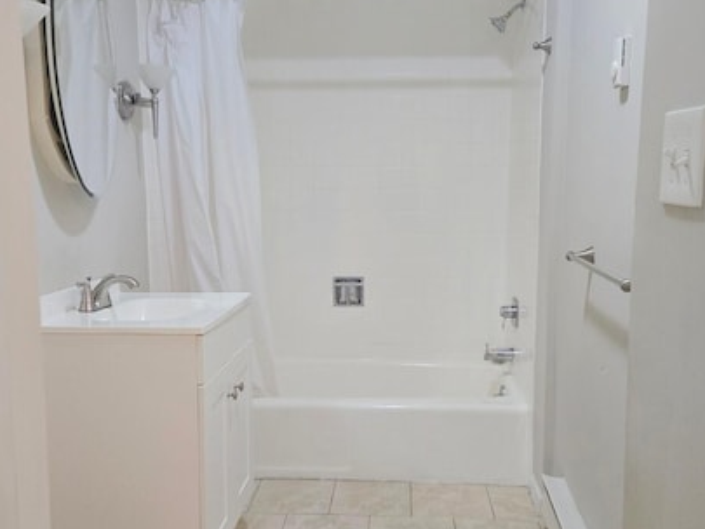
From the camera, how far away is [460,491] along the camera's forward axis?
243cm

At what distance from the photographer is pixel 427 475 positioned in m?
2.50

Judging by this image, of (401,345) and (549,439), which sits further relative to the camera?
(401,345)

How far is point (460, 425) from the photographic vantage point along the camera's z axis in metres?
2.47

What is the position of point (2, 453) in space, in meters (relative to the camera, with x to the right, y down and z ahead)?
(-0.28, 0.15, 0.51)

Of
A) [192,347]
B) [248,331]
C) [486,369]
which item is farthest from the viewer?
[486,369]

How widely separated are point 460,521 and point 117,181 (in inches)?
68.6

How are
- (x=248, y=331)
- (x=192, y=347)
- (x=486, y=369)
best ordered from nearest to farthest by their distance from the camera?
(x=192, y=347) → (x=248, y=331) → (x=486, y=369)

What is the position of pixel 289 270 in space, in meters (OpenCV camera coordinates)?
(-0.32, 0.03, 3.32)

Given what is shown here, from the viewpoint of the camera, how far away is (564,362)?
210 cm

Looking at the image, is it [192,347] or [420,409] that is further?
[420,409]

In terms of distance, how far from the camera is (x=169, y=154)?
8.45ft

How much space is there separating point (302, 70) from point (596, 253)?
1994 mm

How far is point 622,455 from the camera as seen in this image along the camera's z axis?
1520 mm

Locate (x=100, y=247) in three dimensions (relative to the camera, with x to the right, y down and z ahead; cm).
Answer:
(-86, -6, 220)

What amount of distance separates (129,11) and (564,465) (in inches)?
90.6

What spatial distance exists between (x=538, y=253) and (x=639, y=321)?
57.2 inches

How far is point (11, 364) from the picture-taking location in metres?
0.53

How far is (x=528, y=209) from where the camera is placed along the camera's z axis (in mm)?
2625

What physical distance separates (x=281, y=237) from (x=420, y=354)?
0.95 metres

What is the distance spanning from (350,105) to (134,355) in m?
1.93

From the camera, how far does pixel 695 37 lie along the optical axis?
0.77 m

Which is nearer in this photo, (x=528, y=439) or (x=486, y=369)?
(x=528, y=439)
